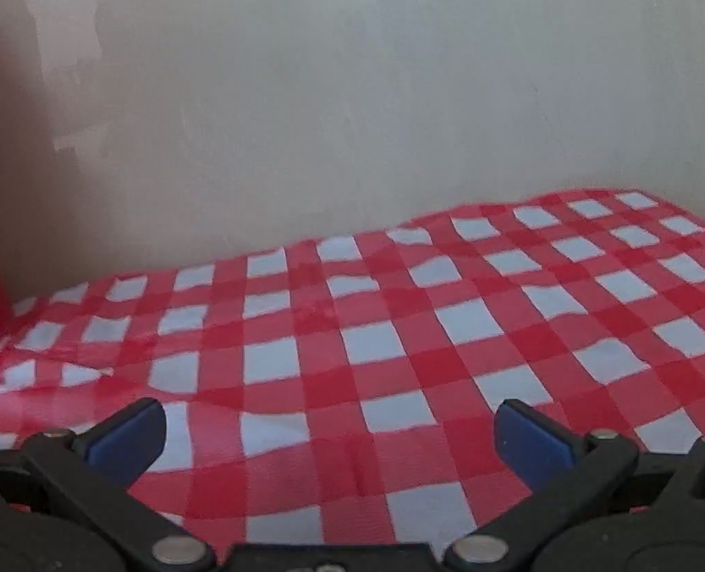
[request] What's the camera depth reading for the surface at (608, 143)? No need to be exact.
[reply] about 43 cm
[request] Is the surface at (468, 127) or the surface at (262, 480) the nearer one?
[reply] the surface at (262, 480)
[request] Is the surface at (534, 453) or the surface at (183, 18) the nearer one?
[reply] the surface at (534, 453)
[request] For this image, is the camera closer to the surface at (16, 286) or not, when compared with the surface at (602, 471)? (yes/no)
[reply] no
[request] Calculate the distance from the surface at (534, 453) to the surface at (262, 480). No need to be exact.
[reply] about 12 cm
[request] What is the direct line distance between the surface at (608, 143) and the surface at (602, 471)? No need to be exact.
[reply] about 44 cm
